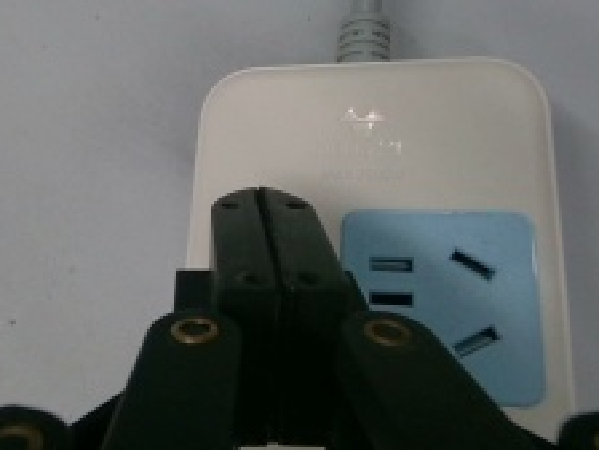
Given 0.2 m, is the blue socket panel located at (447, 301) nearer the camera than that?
Yes
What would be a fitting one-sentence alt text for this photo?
A closed black gripper hovers in front of a white power strip with a blue socket panel on a pale surface.
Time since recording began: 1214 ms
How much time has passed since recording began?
1214 ms
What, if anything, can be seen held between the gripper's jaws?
Nothing can be seen between the jaws, which are closed together.
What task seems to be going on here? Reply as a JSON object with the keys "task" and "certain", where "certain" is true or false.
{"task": "moving the gripper near a power strip, perhaps to handle it or its socket", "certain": false}
